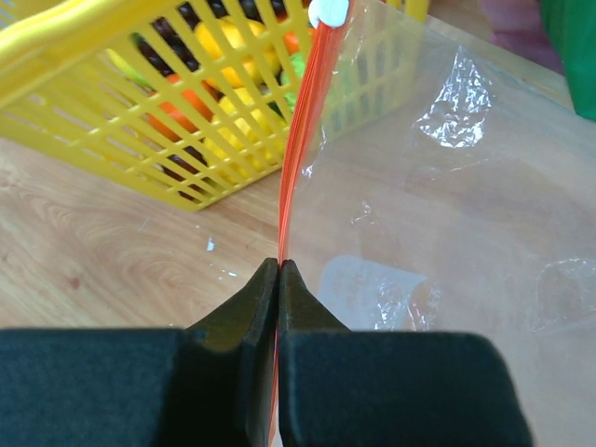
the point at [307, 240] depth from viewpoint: 34.1 cm
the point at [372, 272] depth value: 31.6 cm
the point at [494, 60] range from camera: 29.6 cm
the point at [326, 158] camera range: 34.1 cm
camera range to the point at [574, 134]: 28.7 cm
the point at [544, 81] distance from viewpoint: 27.7 cm
